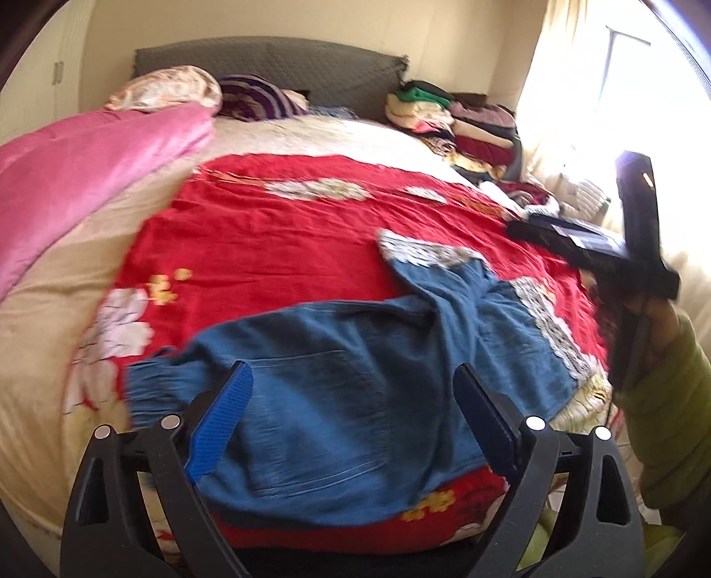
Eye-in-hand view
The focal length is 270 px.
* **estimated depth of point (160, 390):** 13.1 centimeters
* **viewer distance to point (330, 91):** 159.4 centimeters
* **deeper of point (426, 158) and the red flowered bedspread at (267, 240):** point (426, 158)
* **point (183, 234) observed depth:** 29.4 centimeters
